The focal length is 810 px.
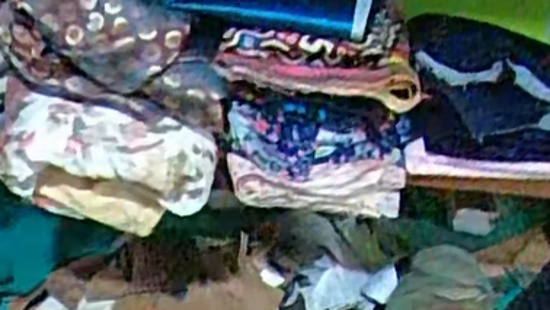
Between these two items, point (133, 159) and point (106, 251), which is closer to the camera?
point (133, 159)

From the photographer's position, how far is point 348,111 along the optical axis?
803 mm

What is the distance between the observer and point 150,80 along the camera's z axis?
29.57 inches

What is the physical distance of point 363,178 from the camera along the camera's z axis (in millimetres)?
812

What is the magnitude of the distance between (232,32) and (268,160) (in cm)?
13.5

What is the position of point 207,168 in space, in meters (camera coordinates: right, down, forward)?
(-0.065, 0.013, 0.780)

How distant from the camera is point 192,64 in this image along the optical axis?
30.27 inches

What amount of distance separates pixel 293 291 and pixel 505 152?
0.328m

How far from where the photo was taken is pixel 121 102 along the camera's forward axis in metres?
0.764

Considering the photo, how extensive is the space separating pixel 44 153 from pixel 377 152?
0.329 metres

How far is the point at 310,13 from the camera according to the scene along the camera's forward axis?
0.770 meters

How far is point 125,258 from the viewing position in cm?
107.1

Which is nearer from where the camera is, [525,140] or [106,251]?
[525,140]

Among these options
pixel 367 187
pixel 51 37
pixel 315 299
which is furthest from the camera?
pixel 315 299

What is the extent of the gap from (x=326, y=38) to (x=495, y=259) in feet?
1.806

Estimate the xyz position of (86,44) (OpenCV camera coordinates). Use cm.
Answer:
(-17.2, -10.1, 73.6)

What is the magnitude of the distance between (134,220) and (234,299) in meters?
0.238

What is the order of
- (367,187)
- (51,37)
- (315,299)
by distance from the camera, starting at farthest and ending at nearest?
(315,299) → (367,187) → (51,37)

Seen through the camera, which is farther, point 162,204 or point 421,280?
point 421,280

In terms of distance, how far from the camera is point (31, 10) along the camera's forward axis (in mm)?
726

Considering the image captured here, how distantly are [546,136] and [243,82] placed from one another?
0.307 meters

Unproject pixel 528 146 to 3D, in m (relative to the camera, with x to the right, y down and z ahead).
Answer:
(0.254, -0.009, 0.823)

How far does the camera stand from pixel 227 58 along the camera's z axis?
0.777 m
